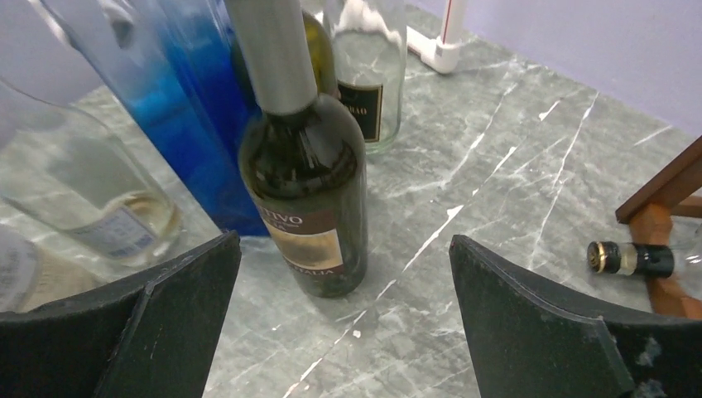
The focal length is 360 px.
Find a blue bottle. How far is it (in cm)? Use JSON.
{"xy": [169, 79], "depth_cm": 22.2}
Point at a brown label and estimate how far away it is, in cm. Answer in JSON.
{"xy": [303, 232], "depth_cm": 21.6}
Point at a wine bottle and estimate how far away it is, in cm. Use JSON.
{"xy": [622, 259], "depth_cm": 31.1}
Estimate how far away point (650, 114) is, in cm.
45.5
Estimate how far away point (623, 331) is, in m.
0.052
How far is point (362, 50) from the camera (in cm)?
31.8
